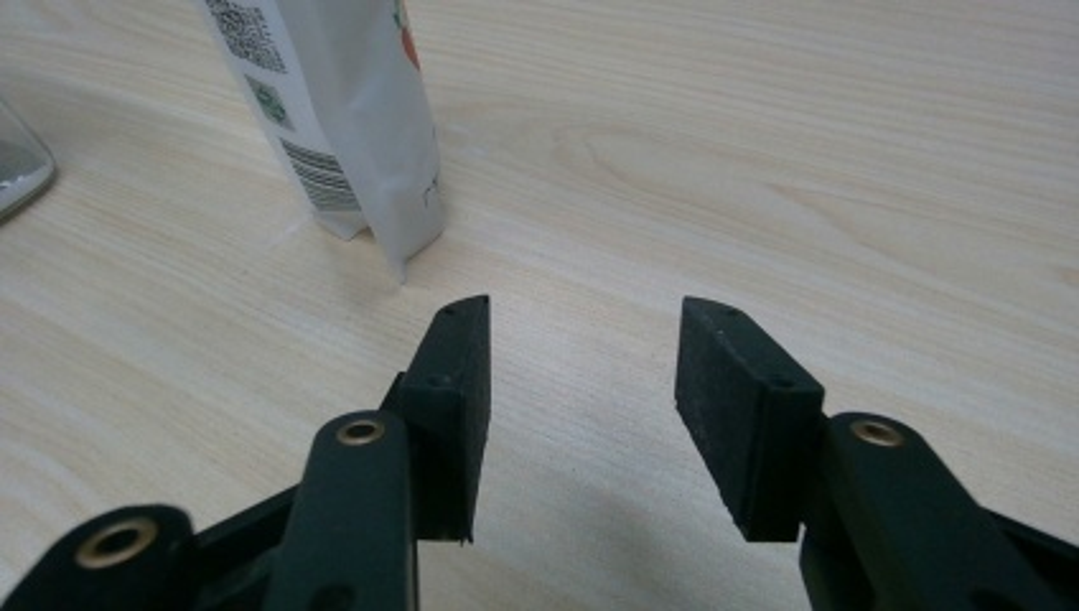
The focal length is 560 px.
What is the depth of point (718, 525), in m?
0.125
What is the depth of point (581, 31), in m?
0.267
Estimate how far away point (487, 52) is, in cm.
25.8
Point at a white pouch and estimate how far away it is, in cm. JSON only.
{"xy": [337, 115], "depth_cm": 12.9}
